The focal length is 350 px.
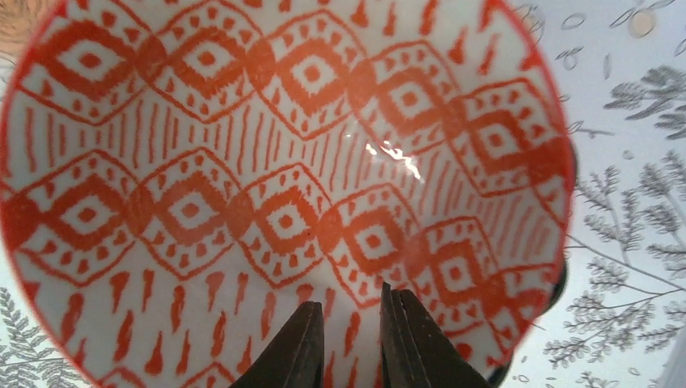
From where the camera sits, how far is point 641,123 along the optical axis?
0.443 feet

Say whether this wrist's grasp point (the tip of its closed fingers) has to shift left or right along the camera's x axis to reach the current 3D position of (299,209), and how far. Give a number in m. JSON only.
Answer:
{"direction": "left", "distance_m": 0.020}

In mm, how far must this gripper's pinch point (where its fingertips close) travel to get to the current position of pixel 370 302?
42

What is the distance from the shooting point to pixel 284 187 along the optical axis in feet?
0.444

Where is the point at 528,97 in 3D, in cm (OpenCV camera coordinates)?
(7.0, -3.8, 13.2)

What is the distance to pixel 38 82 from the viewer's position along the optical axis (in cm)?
12.9

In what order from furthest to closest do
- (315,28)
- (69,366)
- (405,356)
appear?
(69,366)
(315,28)
(405,356)

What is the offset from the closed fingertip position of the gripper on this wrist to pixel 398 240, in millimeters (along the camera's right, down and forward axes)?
(20, -17, 43)

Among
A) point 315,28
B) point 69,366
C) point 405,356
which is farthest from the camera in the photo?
point 69,366

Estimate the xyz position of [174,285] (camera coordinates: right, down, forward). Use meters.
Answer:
(-0.068, 0.035, 0.138)

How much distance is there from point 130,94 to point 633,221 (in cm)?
20.7

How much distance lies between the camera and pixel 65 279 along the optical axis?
13.8cm

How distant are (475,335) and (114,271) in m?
0.144

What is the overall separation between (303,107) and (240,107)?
0.024m

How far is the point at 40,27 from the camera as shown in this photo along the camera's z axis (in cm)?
12.4

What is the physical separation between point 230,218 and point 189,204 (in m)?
0.017

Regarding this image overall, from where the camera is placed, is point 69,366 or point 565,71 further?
point 69,366

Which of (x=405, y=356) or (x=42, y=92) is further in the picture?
(x=42, y=92)

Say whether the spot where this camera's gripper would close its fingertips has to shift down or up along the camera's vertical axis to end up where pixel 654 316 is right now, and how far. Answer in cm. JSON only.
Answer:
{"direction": "down", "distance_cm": 1.8}

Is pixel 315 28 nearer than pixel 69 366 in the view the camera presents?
Yes

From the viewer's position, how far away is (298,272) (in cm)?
13.8

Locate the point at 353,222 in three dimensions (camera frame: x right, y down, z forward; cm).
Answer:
(0.3, 1.0, 13.8)

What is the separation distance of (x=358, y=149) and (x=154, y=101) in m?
0.080

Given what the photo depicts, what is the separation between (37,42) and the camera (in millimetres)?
126

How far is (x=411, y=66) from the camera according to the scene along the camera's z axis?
0.129 metres

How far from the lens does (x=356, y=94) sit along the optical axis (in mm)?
130

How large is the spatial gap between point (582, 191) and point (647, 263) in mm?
45
